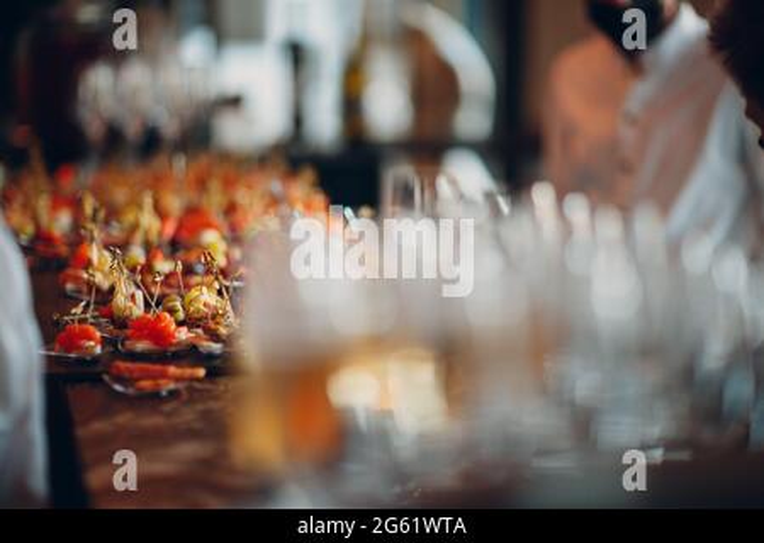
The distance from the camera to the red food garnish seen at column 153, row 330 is 1.70 meters.
